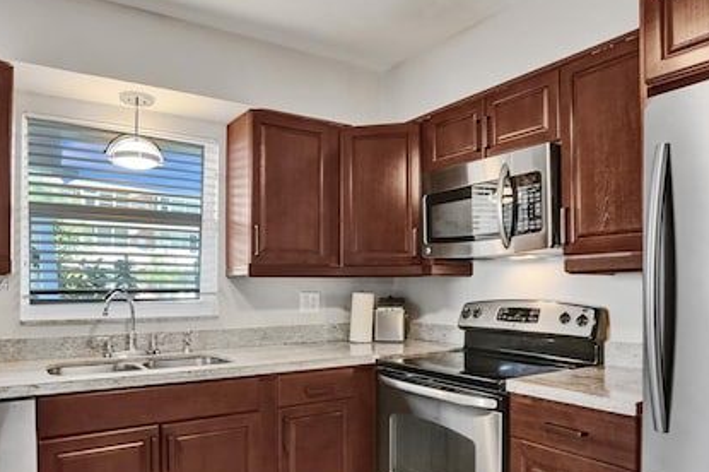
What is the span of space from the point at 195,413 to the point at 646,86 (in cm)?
202

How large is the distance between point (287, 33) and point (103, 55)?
978 mm

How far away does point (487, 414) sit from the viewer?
2.01 metres

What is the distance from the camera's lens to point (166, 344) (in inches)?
108

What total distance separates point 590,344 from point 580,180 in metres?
0.73

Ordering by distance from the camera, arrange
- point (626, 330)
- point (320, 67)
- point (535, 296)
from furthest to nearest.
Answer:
point (320, 67), point (535, 296), point (626, 330)

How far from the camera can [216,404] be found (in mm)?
2220

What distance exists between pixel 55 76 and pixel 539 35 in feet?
7.28

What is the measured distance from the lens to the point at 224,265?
2987 mm

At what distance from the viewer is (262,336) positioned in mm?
3055

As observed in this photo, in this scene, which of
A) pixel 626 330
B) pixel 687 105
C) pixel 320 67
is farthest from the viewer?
pixel 320 67

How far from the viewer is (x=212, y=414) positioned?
221 centimetres

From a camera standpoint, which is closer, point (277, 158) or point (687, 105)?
point (687, 105)

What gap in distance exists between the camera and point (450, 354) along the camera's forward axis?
2.73 meters

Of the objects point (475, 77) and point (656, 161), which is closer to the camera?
point (656, 161)

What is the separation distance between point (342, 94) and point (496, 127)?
1.17m

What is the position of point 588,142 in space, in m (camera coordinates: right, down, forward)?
(0.91, -0.35, 2.17)

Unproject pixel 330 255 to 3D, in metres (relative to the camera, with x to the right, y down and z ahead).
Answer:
(-0.13, 0.12, 2.95)

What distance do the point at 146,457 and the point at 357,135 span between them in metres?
1.96

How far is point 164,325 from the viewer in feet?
9.08

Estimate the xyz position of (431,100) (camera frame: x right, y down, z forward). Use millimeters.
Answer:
(445, -782, 3250)

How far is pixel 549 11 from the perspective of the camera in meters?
2.63
